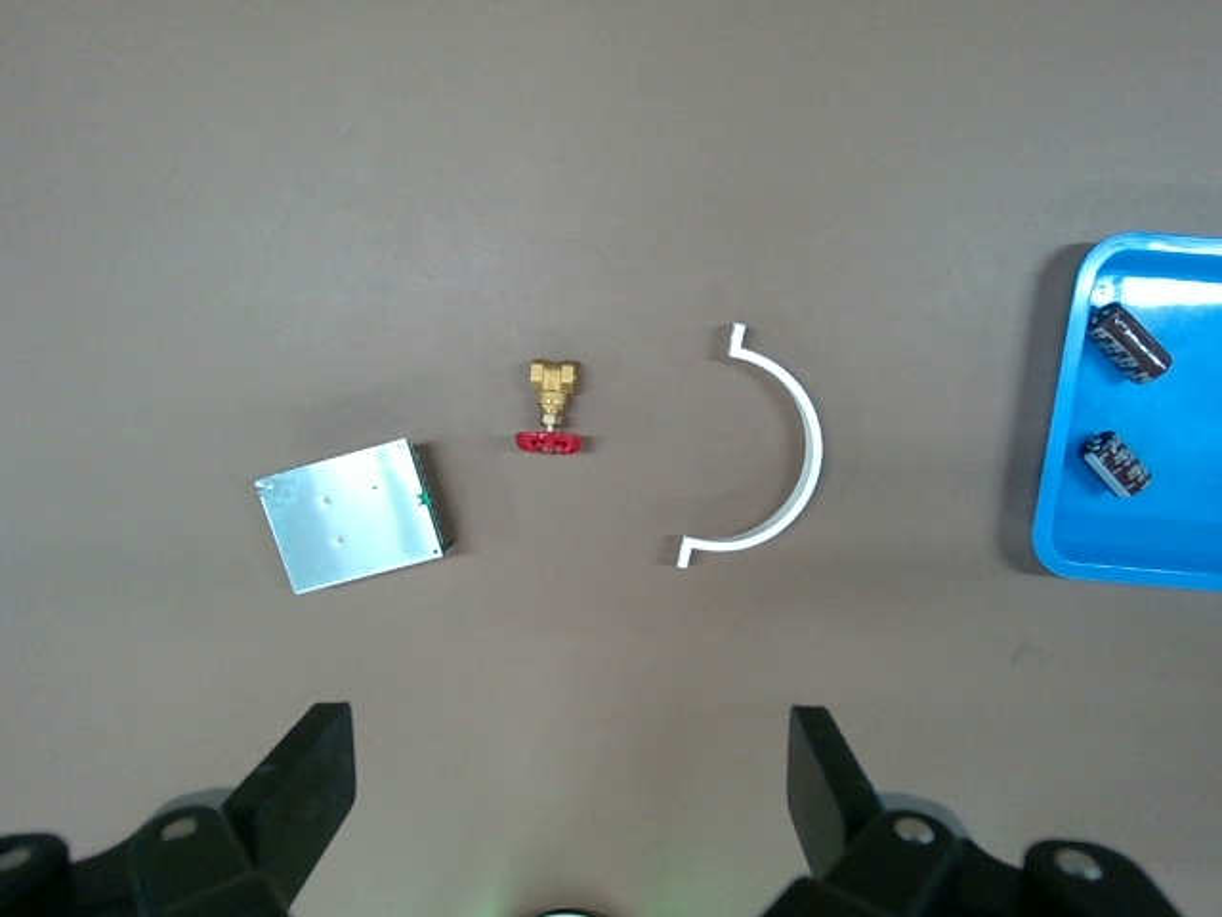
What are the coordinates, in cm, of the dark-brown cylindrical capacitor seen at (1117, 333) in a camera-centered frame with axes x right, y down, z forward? [37.5, -10.0, 54.9]
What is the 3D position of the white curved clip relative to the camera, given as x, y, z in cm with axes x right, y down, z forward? [15.0, -2.8, 57.0]
